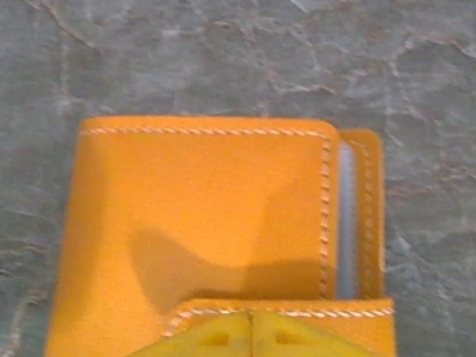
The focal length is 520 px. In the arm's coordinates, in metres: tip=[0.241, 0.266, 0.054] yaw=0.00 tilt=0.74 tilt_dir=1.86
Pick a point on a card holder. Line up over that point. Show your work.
Card holder: pixel (196, 228)
Spot straight below the gripper: (295, 319)
Error right in the image ≈ -0.017 m
Error up in the image ≈ 0.021 m
Image right, in the arm's axes = (cos(yaw), sin(yaw)) = (cos(0.00), sin(0.00)) = (1.000, 0.000)
Image up, in the arm's axes = (-sin(yaw), cos(yaw)) = (0.000, 1.000)
Move = error right × image right + error up × image up = -0.017 × (1.000, 0.000) + 0.021 × (0.000, 1.000) = (-0.017, 0.021) m
Goal = tip + move = (0.241, 0.266) + (-0.017, 0.021) = (0.224, 0.287) m
Length of the move = √((-0.017)² + 0.021²) = 0.027 m
Lined up before the move (within 0.02 m)? 0.027 ≥ 0.02, so no
